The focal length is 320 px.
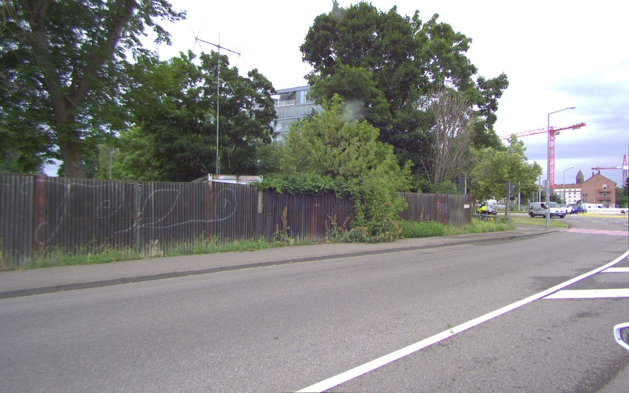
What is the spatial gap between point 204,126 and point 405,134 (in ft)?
61.4

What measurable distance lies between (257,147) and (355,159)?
63.1 ft

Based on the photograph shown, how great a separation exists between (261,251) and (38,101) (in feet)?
40.7

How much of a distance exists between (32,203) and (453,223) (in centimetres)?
1767

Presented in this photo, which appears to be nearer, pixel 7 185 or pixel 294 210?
pixel 7 185

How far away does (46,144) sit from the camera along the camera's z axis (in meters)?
18.0

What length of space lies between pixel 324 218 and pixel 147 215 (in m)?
5.82

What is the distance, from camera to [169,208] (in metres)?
9.22

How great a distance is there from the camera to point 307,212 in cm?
1226

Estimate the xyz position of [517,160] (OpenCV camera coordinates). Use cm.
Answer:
(2094, -383, 3374)

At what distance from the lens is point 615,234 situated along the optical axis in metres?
15.9

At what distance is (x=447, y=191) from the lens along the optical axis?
17914mm

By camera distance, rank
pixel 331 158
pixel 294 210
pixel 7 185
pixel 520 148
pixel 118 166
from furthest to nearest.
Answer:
pixel 118 166 > pixel 520 148 > pixel 331 158 > pixel 294 210 > pixel 7 185

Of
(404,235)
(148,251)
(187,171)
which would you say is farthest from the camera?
(187,171)

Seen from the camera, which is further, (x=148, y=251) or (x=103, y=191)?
(x=148, y=251)

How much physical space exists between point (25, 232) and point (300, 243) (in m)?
7.28

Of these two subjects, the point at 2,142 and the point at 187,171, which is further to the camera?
the point at 187,171

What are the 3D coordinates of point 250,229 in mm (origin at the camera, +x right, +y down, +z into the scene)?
(-2217, 992, 10753)

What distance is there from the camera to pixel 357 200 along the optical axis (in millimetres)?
13266

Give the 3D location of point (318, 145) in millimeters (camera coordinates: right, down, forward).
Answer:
(59, -2415, 15197)

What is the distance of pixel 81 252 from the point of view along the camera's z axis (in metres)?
8.00

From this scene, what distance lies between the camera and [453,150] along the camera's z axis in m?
19.2

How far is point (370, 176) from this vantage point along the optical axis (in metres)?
13.7
